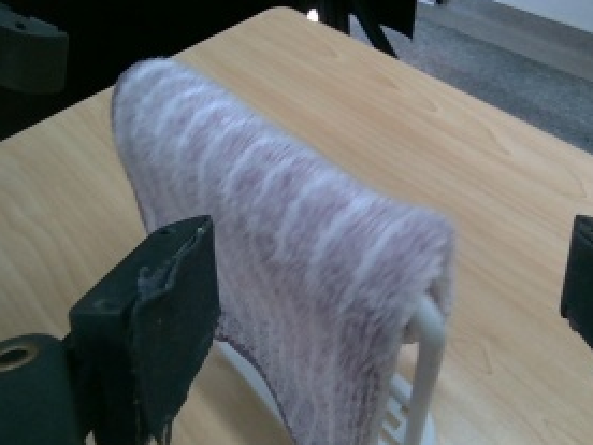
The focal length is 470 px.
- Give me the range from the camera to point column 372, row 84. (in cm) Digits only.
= 47.8
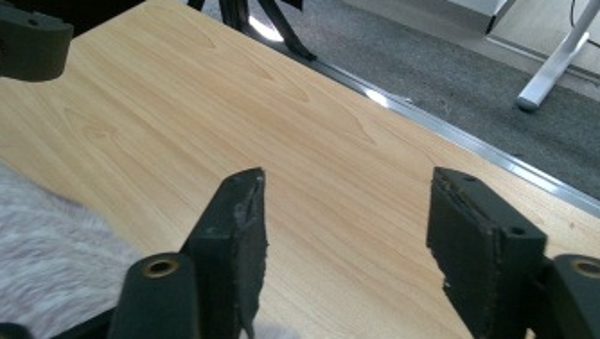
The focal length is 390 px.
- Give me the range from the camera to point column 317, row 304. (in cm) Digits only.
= 28.0
